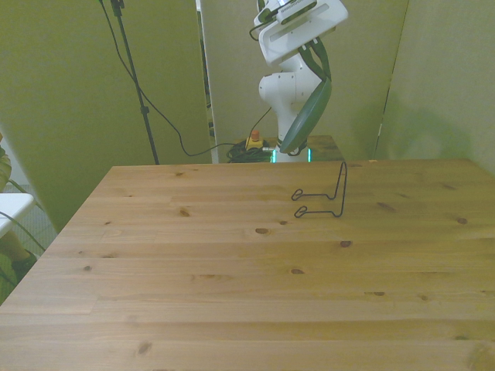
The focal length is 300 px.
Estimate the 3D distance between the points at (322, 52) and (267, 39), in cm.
12.3
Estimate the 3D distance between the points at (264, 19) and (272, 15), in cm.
1.9
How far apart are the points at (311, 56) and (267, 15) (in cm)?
12.8
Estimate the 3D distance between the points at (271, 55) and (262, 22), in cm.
7.3
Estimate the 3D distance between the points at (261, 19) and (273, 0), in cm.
4.5
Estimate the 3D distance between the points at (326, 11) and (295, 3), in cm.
6.7
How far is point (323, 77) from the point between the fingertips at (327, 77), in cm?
1.1
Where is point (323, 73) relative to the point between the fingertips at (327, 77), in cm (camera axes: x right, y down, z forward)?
-1.1, -0.7, -0.9
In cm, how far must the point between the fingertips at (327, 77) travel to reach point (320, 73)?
2.0
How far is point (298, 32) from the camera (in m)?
0.66
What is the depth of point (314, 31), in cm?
65.0
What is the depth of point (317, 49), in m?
0.65
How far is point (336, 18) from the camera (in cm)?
64.0
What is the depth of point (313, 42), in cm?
65.5
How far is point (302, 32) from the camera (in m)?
0.65
